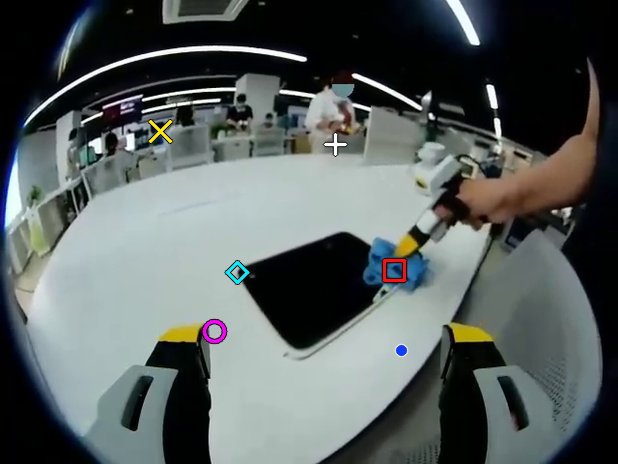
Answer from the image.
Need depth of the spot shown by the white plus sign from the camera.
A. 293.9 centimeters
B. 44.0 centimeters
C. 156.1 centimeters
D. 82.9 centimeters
C.
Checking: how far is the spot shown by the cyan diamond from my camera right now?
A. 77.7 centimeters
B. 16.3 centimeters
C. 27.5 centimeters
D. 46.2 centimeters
C.
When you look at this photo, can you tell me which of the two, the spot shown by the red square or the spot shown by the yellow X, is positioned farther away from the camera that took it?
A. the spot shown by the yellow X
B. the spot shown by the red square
A.
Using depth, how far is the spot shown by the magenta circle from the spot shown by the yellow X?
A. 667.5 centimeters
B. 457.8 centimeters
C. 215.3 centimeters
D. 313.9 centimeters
A.
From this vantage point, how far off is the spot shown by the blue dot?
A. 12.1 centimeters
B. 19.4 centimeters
B.
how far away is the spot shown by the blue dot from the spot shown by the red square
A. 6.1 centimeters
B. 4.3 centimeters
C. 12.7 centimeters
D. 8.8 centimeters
C.
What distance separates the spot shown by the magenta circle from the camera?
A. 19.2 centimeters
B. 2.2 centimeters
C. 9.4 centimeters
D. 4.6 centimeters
A.
